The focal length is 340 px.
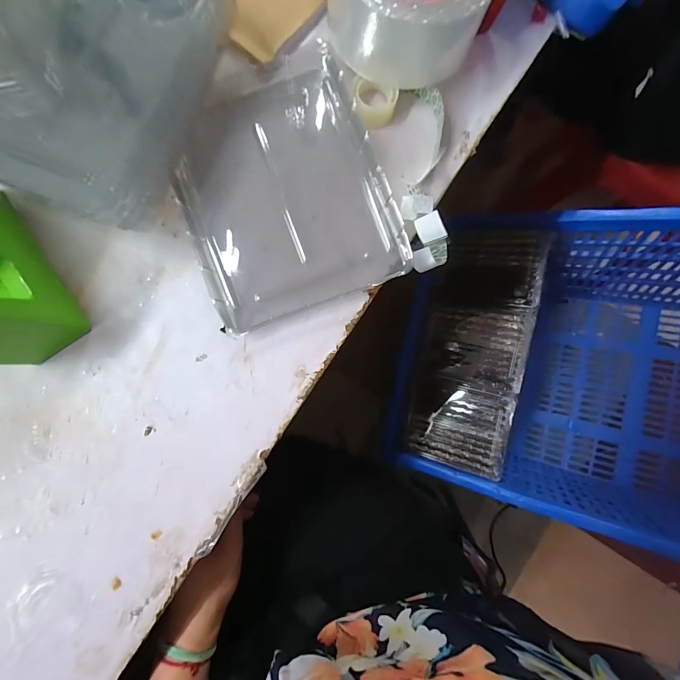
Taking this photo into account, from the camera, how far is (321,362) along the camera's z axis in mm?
259

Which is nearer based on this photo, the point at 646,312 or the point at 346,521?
the point at 346,521

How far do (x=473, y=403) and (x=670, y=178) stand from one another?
18.72 inches

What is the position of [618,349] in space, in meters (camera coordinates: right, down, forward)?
(0.661, 0.021, 0.796)

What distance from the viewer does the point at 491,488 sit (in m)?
0.52

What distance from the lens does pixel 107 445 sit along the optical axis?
0.25 m

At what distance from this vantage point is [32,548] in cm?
25.1

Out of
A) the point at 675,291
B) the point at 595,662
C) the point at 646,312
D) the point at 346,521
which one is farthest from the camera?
the point at 646,312

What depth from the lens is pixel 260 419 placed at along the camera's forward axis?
0.844 feet

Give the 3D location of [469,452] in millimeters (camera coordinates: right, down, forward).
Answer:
(221, 192, 570)

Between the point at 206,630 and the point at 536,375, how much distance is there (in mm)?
830

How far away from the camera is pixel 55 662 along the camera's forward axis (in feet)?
0.80

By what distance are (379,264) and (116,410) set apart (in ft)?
0.75

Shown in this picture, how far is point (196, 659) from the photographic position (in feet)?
0.92

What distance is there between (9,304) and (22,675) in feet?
0.88

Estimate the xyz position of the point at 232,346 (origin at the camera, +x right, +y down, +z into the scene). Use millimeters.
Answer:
(-83, 5, 259)

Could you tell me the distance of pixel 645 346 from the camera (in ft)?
2.53

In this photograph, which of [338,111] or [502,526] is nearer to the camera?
[338,111]

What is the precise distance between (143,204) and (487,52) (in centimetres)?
29.2

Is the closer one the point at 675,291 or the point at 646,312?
the point at 675,291

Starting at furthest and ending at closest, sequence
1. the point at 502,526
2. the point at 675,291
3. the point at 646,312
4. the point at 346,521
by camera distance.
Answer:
the point at 502,526 → the point at 646,312 → the point at 675,291 → the point at 346,521

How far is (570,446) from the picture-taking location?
0.80 metres

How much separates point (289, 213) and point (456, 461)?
50.2 cm
